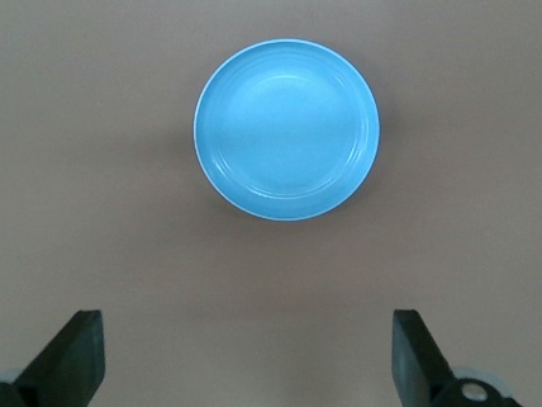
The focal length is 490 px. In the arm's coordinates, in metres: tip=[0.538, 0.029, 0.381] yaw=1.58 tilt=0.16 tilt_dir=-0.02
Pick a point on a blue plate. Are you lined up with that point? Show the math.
Blue plate: at (285, 116)
Where the gripper would land: (272, 106)
Gap right in the picture ≈ 0.014 m
Gap up in the picture ≈ -0.011 m
Picture right, in the arm's axes = (cos(yaw), sin(yaw)) = (cos(1.58), sin(1.58)) = (-0.009, 1.000)
Picture up, in the arm's axes = (-sin(yaw), cos(yaw)) = (-1.000, -0.009)
Move = gap right × picture right + gap up × picture up = 0.014 × (-0.009, 1.000) + (-0.011) × (-1.000, -0.009) = (0.011, 0.014) m
Target = tip + move = (0.538, 0.029) + (0.011, 0.014) = (0.549, 0.043) m
Distance to move = √(0.011² + 0.014²) = 0.018 m
Lined up (within 0.02 m)? 0.018 < 0.02, so yes
